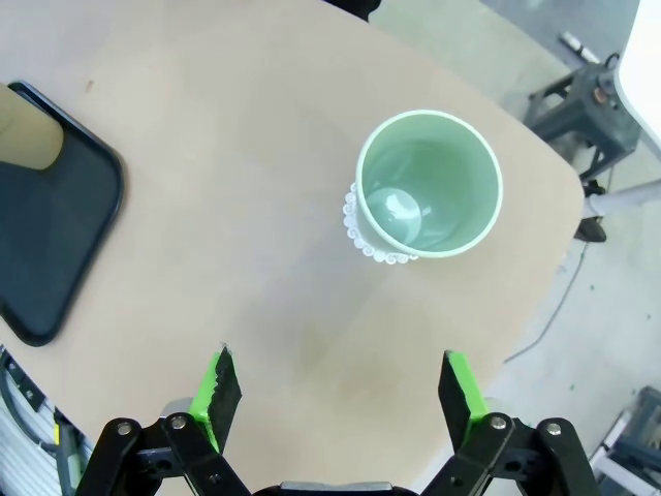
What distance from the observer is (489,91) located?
1277 millimetres

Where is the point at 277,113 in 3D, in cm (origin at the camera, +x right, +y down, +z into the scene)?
(-5.8, -15.5, 36.7)

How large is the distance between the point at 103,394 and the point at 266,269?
0.248 metres

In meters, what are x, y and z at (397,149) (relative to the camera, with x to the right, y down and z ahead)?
(0.047, -0.082, 0.263)

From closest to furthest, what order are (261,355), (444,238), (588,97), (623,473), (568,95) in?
(444,238) < (261,355) < (588,97) < (568,95) < (623,473)

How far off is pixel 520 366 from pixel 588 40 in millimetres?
1578

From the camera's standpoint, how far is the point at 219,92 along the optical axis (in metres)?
0.367

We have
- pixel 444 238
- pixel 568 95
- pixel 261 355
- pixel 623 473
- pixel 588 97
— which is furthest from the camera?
pixel 623 473

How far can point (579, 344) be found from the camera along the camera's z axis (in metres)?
1.239

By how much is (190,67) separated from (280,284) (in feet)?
0.880

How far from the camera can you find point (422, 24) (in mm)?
1279

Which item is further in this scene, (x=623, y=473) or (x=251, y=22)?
(x=623, y=473)

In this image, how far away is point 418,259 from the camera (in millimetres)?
365

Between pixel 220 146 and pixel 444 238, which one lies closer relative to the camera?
pixel 444 238

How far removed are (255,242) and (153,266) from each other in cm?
11.4

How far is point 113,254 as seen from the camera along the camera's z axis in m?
0.362

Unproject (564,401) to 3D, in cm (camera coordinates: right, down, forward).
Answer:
(92.8, 55.8, 123.4)

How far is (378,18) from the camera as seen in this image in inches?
50.33

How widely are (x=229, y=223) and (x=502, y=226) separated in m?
0.281

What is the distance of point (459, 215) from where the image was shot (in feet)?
0.881

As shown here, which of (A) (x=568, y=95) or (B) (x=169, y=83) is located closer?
(B) (x=169, y=83)

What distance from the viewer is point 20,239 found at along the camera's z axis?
14.09 inches

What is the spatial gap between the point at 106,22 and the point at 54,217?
10.86 inches
